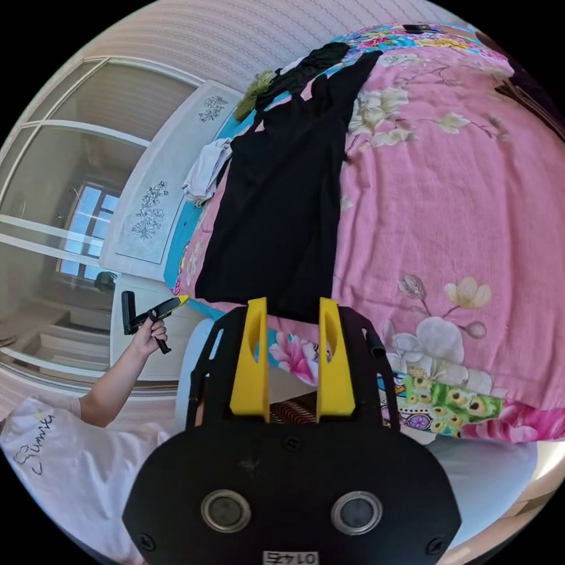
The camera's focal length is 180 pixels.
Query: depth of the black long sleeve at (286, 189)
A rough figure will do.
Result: 293 mm
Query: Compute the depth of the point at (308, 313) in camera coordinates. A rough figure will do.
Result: 220 mm
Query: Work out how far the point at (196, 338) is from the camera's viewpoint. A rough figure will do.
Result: 465 mm
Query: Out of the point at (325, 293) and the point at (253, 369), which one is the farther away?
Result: the point at (325, 293)
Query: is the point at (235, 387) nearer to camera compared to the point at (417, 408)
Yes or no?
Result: yes
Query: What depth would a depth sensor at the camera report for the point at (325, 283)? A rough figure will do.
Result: 206 mm
